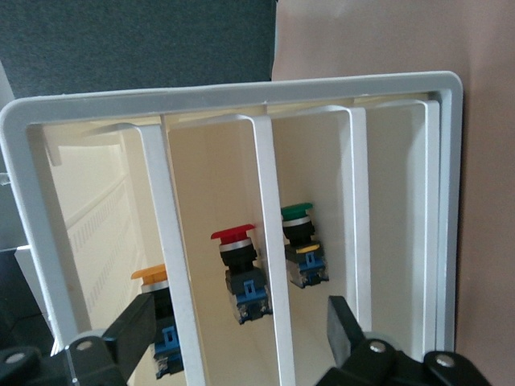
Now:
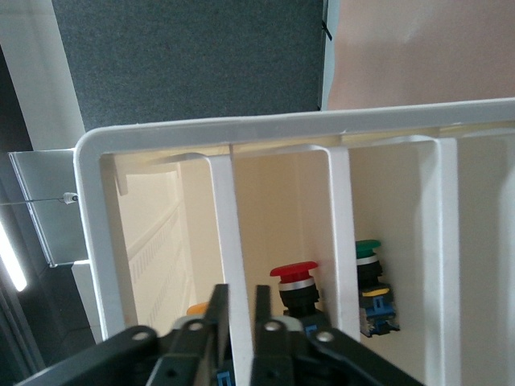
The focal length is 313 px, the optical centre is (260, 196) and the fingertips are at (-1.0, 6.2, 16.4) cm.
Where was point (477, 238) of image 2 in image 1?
[391, 198]
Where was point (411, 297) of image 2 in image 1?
[337, 251]
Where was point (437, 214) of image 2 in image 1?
[351, 177]
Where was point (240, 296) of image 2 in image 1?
[178, 256]
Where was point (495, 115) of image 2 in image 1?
[396, 88]
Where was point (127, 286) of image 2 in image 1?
[68, 257]
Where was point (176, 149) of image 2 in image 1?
[107, 119]
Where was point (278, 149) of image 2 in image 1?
[208, 120]
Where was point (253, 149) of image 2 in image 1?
[187, 120]
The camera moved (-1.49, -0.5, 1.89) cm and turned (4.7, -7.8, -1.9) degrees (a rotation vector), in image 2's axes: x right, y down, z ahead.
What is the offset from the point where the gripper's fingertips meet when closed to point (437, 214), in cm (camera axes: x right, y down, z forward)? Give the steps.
Same point in image 1: (351, 177)
Lens distortion: small
With the camera's turn undone = (351, 177) rotated by (-4.7, 7.8, 1.9) degrees = (399, 206)
Disparity in x = 399 - 437 = -38 px
Pixels from centre = 399 - 260 = 139 px
Depth = (focal length * move right - pixels from centre * move ahead) / disparity = (313 * (-1.49) - 139 * 1.89) / (-38) = (-466.37 - 262.71) / (-38) = -729.08 / (-38) = 19.2 cm
Right of the camera = (x - centre x) * depth / focal length = (437 - 260) * 19.2 / 313 = 10.9 cm
Down from the camera = (y - centre y) * depth / focal length = (214 - 196) * 19.2 / 313 = 1.1 cm
Offset = (right, down, depth) - fingertips = (10.9, 1.1, 19.2) - (-1.0, 6.2, 16.4) = (11.9, -5.1, 2.8) cm
Between the fingers? no
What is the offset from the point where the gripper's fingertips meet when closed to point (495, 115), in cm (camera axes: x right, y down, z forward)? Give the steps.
Same point in image 1: (396, 88)
Lens distortion: small
With the camera's turn undone = (396, 88) rotated by (-4.7, 7.8, 1.9) degrees = (449, 115)
Disparity in x = 449 - 495 = -46 px
Pixels from centre = 449 - 260 = 189 px
Depth = (focal length * move right - pixels from centre * move ahead) / disparity = (313 * (-1.49) - 189 * 1.89) / (-46) = (-466.37 - 357.21) / (-46) = -823.58 / (-46) = 17.9 cm
Right of the camera: about 13.6 cm
Down from the camera: about -4.7 cm
Offset = (right, down, depth) - fingertips = (13.6, -4.7, 17.9) - (-1.0, 6.2, 16.4) = (14.6, -10.9, 1.5) cm
Between the fingers? no
